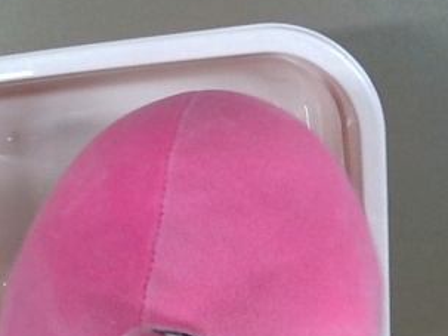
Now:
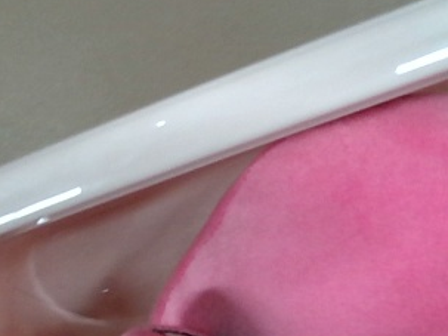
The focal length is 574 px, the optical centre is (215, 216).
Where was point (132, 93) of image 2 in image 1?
[44, 30]
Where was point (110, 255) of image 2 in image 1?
[16, 118]
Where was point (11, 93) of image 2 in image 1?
out of view
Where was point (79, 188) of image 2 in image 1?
out of view
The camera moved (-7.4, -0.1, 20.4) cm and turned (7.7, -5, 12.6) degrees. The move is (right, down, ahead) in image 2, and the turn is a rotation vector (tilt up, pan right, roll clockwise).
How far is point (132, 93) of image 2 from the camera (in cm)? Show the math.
In image 1: (44, 30)
Lens distortion: small
With the camera's turn undone = (44, 30) rotated by (-7.7, 5, -12.6) degrees = (75, 149)
Shift in x = 75 − 132 = -57 px
Pixels from centre = 75 − 215 = -140 px
Depth = (focal length × move right − pixels from centre × move ahead) ÷ shift = (574 × (-7.4) − (-140) × 20.4) ÷ (-57) = (-4247.6 − (-2856)) ÷ (-57) = -1391.6 ÷ (-57) = 24.4 cm
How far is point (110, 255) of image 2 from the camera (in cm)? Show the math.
In image 1: (16, 118)
Lens distortion: small
With the camera's turn undone = (16, 118) rotated by (-7.7, 5, -12.6) degrees = (64, 236)
Shift in x = 64 − 110 = -46 px
Pixels from centre = 64 − 215 = -151 px
Depth = (focal length × move right − pixels from centre × move ahead) ÷ shift = (574 × (-7.4) − (-151) × 20.4) ÷ (-46) = (-4247.6 − (-3080.4)) ÷ (-46) = -1167.2 ÷ (-46) = 25.4 cm
